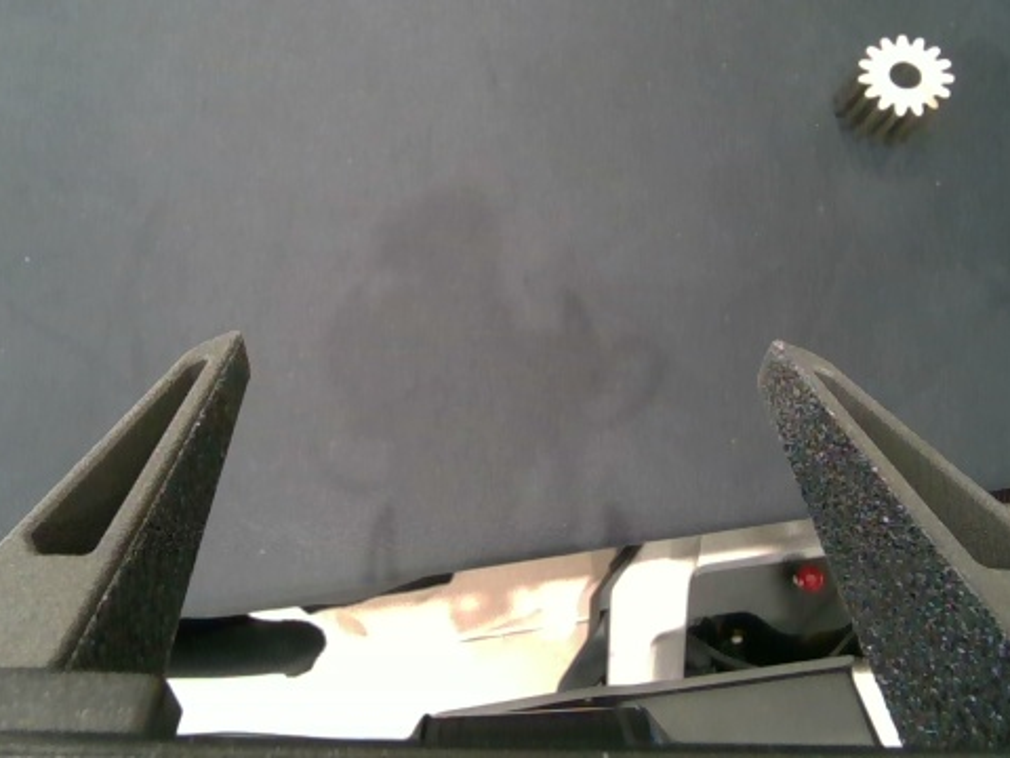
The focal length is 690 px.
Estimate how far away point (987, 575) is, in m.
0.075
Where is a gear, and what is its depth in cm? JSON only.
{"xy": [895, 93], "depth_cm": 31.5}
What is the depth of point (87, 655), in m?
0.068
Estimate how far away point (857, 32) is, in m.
0.348
